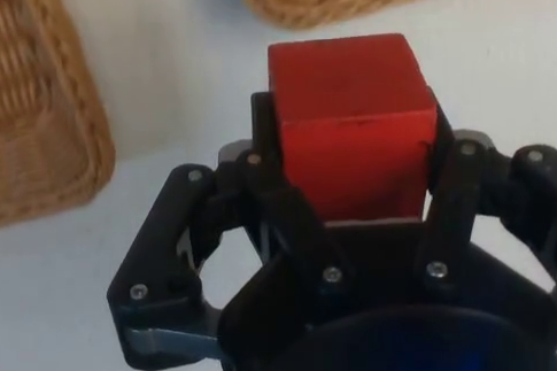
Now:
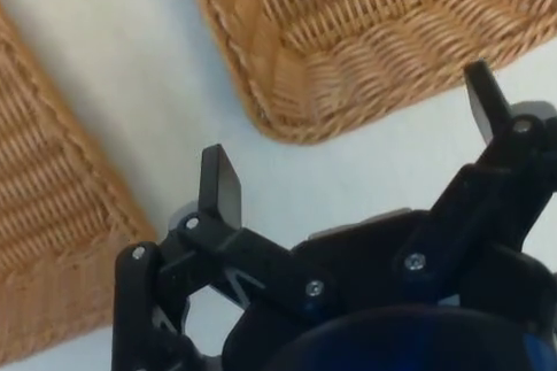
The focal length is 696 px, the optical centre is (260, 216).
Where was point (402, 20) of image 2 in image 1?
out of view
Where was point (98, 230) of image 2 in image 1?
[26, 109]
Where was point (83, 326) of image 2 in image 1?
[2, 214]
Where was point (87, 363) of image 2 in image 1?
out of view
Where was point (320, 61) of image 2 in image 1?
out of view
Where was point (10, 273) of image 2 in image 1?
out of view
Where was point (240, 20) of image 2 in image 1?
out of view
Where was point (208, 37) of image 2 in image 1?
out of view
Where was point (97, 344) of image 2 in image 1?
[1, 249]
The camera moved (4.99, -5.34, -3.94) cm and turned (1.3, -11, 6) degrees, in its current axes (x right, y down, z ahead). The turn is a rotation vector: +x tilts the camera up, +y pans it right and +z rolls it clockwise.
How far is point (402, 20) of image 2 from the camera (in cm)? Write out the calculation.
In image 1: out of view, so can't triangulate
Estimated depth ≈ 40.6 cm
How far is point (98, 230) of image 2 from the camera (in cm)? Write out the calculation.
In image 1: (26, 109)
Lens distortion: small
With the camera's turn undone = (26, 109) rotated by (-1.3, 11, -6) degrees = (159, 147)
Shift in y = 147 - 230 = -83 px
Pixels from centre = 147 - 216 = -69 px
Depth = (focal length × move down - pixels from centre × move ahead) / shift = (696 × (-5.34) - (-69) × (-3.94)) / (-83) = (-3716.64 - 271.86) / (-83) = -3988.5 / (-83) = 48.1 cm
